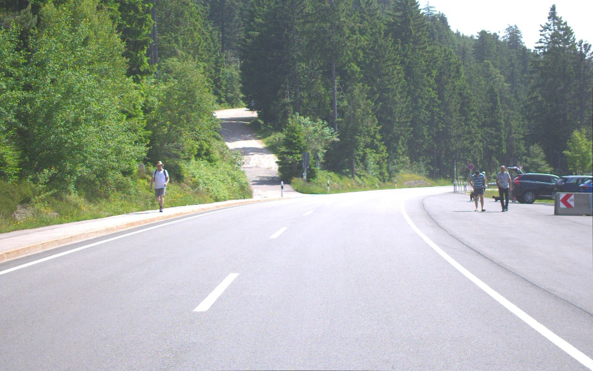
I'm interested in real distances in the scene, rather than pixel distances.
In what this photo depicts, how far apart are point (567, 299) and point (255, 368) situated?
6.10 m

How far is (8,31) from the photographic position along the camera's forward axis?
37357 millimetres

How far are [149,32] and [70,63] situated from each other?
19.5 meters

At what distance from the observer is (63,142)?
1328 inches

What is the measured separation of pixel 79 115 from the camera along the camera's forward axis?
32501 mm

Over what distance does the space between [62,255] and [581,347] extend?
1114cm

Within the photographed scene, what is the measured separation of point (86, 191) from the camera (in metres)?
36.0

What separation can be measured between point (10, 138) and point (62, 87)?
2.60 m

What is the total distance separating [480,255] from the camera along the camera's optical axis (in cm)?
1898

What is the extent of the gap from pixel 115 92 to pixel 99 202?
4.18m

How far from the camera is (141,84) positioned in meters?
48.5

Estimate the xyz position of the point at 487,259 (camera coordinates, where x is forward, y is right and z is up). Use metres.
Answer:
(18.43, 3.35, -1.34)

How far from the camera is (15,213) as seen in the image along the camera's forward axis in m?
28.6

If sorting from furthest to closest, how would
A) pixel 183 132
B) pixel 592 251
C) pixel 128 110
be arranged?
pixel 183 132 > pixel 128 110 > pixel 592 251

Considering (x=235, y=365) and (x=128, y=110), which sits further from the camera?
(x=128, y=110)

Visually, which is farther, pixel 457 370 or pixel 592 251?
pixel 592 251

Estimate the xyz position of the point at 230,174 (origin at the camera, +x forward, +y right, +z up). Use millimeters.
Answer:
(63219, -3834, 423)

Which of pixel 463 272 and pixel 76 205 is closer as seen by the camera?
pixel 463 272

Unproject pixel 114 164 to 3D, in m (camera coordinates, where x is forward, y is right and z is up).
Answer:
(36.45, -6.20, 0.58)

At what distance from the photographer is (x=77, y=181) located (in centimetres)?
3490

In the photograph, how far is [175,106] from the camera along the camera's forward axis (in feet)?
177

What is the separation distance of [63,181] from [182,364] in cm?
2753

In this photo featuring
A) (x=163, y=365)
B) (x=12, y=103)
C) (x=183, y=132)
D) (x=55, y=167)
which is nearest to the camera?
(x=163, y=365)
